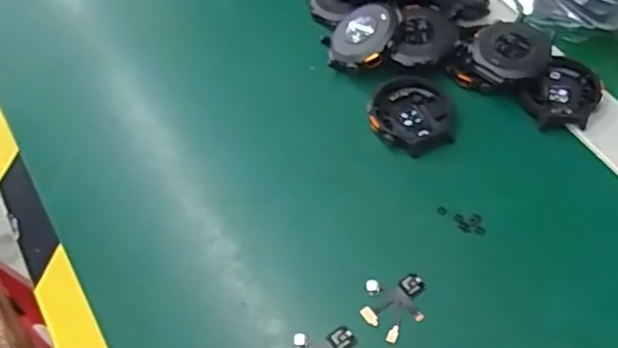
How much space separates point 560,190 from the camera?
316 mm

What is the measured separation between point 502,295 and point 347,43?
19.0cm

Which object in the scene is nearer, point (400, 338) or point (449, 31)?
point (400, 338)

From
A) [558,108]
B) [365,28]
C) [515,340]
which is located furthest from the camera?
[365,28]

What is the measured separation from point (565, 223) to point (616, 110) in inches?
3.67

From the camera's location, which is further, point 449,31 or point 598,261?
point 449,31

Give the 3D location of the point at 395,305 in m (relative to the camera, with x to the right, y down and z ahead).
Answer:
(0.045, 0.067, 0.287)

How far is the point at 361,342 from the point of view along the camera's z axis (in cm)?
27.8

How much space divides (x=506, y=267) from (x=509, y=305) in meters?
0.022

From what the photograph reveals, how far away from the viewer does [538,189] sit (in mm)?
317

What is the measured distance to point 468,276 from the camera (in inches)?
11.50

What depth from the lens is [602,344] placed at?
260 mm

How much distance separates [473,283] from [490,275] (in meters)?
0.011

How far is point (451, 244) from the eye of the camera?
0.306 metres

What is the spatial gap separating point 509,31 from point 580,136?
0.081 m

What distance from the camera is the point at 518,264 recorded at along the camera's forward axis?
0.292 m

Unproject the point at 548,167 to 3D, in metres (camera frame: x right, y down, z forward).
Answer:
(0.140, -0.004, 0.325)

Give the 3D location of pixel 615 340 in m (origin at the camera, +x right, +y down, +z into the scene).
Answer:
(0.150, 0.080, 0.260)

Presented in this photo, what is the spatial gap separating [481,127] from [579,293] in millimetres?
118

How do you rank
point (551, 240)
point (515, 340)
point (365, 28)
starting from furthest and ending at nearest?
point (365, 28) → point (551, 240) → point (515, 340)

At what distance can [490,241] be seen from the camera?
30.3 cm

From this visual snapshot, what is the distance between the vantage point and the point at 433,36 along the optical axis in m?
0.374
